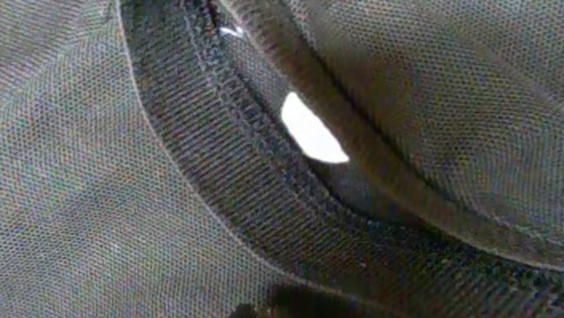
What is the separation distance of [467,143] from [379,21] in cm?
2.8

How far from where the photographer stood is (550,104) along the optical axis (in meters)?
0.100

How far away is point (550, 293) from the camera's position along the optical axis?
9.4 centimetres

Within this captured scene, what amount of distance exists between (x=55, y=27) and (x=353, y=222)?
0.083m

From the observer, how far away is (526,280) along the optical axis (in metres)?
0.095

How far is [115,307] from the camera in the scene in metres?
0.109

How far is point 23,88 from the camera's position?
11.1 cm

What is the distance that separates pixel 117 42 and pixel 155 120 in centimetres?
2.0

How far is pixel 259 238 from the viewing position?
0.100m

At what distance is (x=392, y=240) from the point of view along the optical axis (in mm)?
102

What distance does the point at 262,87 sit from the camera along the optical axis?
105 mm

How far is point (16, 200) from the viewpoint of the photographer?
0.106 metres

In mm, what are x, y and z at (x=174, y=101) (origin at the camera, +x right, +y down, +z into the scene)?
(-21, -11, 101)

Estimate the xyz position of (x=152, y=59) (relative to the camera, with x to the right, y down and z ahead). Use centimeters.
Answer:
(-2.5, -1.9, 9.8)

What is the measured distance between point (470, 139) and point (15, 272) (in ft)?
0.319

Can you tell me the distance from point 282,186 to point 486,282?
0.136 ft

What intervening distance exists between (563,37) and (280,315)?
74 mm

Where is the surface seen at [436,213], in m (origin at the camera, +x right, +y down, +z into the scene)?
(0.028, 0.010, 0.096)
